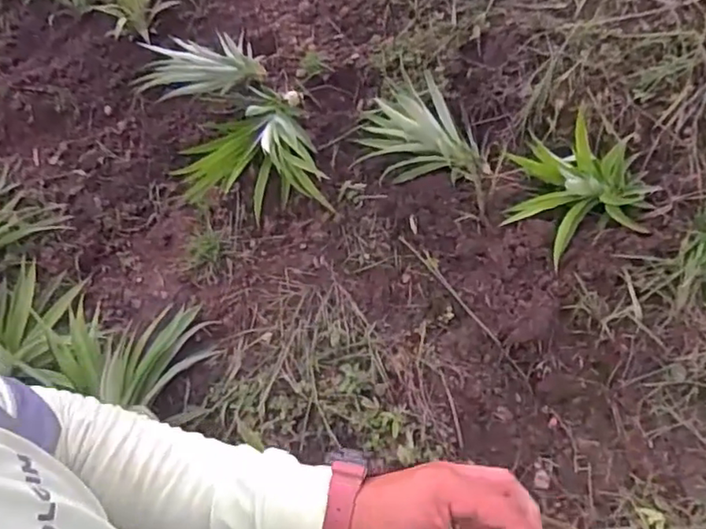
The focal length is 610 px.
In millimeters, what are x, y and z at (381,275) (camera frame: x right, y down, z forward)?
(71, 28, 1493)

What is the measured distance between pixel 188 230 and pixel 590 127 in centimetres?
107.1

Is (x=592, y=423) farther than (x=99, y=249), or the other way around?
(x=99, y=249)

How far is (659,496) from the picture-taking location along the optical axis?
3.989ft

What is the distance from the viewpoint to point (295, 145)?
1520mm

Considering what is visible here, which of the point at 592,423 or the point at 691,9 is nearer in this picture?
the point at 592,423

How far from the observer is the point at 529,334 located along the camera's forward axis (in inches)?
53.39

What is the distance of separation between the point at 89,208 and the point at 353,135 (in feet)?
2.544

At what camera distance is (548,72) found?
1.564 m

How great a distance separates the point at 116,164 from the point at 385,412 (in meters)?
1.079

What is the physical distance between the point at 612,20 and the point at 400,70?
1.863 ft

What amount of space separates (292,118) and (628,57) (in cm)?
87.3

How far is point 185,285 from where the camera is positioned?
1557 mm

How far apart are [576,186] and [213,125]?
96.6cm

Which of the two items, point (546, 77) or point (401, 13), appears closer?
point (546, 77)

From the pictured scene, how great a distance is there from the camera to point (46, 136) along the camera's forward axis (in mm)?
1826

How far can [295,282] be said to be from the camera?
155.1 cm

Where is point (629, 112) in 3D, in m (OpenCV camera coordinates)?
(0.677, -0.374, 1.484)

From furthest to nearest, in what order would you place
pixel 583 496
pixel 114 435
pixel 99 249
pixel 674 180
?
pixel 99 249
pixel 674 180
pixel 583 496
pixel 114 435

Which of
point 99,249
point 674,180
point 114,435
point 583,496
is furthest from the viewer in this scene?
point 99,249

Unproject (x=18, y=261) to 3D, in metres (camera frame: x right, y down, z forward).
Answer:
(-0.901, -0.007, 1.631)

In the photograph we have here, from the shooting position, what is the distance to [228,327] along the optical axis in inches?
58.98

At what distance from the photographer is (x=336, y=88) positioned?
5.668 ft
